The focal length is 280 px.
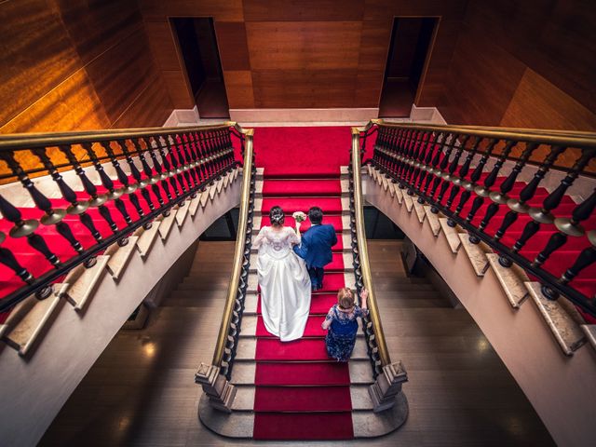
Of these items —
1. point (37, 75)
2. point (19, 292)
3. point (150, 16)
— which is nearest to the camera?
point (19, 292)

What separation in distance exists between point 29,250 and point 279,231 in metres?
2.04

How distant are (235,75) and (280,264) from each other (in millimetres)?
4764

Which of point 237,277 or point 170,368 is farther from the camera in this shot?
point 170,368

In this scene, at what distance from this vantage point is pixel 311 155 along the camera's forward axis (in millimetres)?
5598

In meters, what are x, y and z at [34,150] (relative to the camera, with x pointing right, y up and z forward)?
(-1.44, 0.40, 1.54)

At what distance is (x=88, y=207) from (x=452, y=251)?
2.85 meters

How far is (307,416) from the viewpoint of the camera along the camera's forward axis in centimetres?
329

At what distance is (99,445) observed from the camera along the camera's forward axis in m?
3.76

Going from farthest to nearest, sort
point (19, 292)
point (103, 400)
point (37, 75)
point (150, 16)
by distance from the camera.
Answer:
point (150, 16) → point (103, 400) → point (37, 75) → point (19, 292)

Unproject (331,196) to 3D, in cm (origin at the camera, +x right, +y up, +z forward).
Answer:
(58, 47, 484)

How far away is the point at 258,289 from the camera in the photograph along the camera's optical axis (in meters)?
3.92

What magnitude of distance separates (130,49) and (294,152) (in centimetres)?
337

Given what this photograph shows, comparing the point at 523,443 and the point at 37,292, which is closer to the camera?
the point at 37,292

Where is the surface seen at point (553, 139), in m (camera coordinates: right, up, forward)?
(1.38, 0.46, 1.53)

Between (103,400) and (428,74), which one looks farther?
(428,74)

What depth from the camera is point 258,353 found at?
3545 millimetres

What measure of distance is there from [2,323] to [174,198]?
1850 mm

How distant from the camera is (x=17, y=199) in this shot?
288cm

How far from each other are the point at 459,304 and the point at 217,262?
5711 millimetres

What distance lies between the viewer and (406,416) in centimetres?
341

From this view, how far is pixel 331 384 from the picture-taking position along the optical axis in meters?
3.36

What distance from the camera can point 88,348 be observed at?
6.58ft
